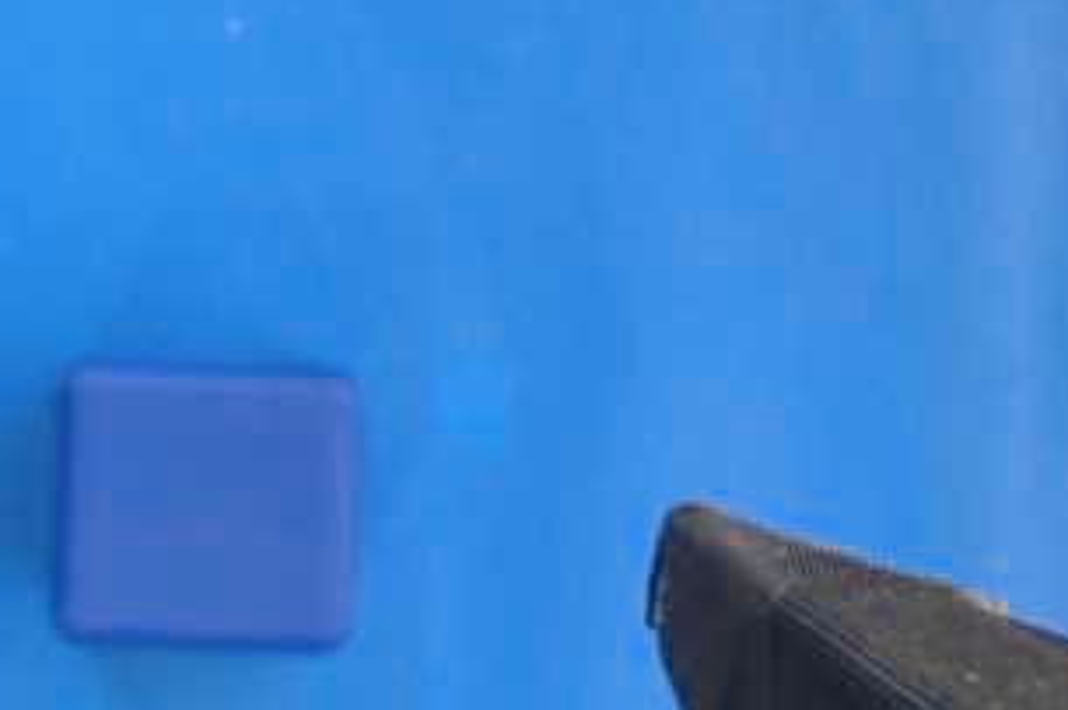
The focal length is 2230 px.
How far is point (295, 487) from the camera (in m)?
0.30
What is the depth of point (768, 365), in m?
0.34
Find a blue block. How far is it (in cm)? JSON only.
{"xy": [204, 480], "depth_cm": 29.9}
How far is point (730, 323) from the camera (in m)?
0.34
